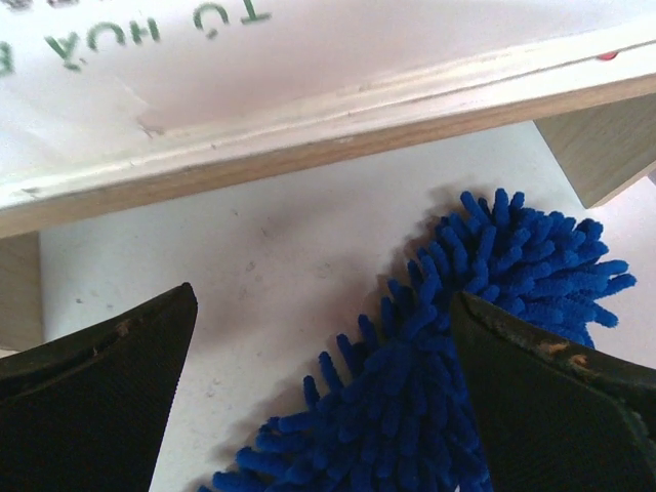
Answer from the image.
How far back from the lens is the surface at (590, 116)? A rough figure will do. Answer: About 23 cm.
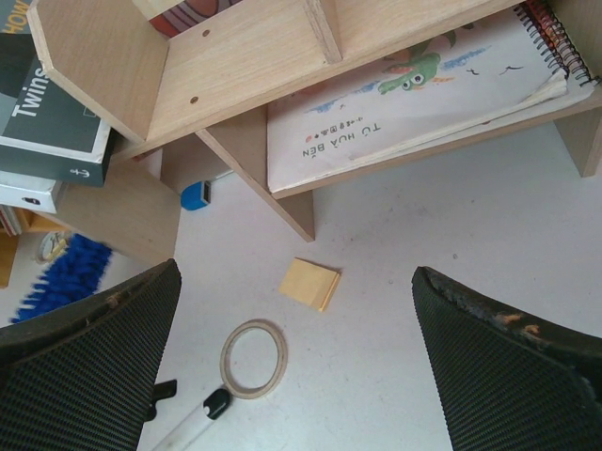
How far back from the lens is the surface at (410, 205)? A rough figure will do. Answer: About 47 cm.
